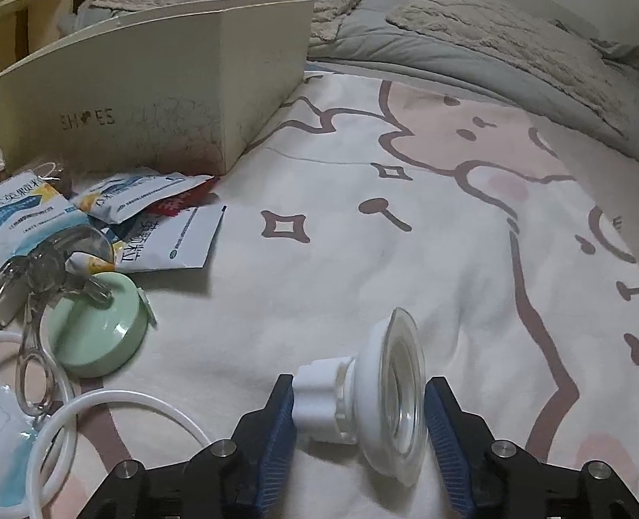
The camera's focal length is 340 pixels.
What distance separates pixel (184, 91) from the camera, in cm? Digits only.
18
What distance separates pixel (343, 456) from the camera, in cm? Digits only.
10
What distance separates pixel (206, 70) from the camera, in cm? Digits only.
17
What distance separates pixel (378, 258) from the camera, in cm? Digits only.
17
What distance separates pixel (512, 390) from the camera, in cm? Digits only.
12
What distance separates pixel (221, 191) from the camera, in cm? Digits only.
20
